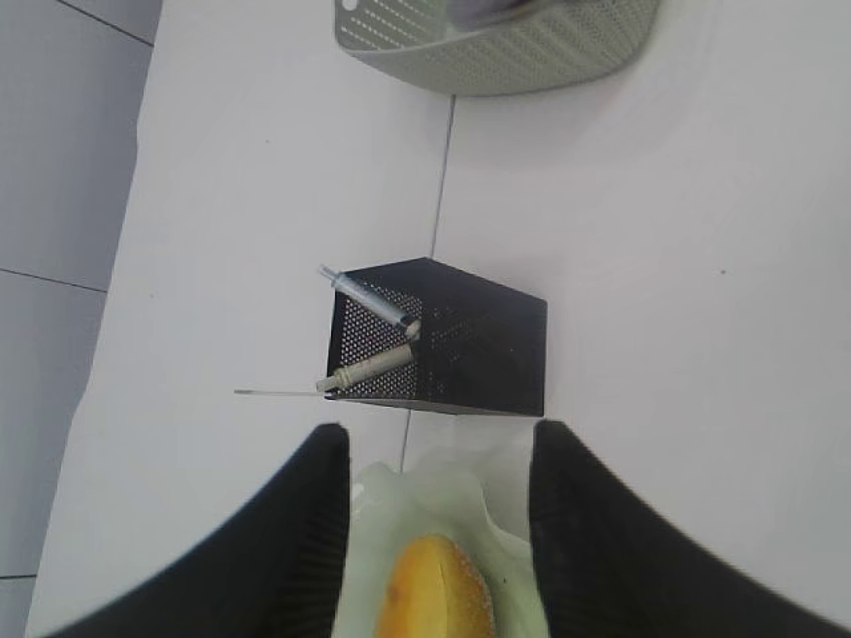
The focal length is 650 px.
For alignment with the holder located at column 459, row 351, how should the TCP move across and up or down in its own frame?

Move the gripper 1.4 centimeters to the right and 7.2 centimeters down.

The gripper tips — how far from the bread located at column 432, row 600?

25.2 centimeters, roughly.

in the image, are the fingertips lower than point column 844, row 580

No.

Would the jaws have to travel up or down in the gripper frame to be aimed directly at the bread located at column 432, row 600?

In the gripper's own frame, the vertical direction toward the bread located at column 432, row 600 is down.

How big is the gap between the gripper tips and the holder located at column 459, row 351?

21.1 centimeters away.

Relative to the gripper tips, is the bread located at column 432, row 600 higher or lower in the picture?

The bread located at column 432, row 600 is lower in the picture.

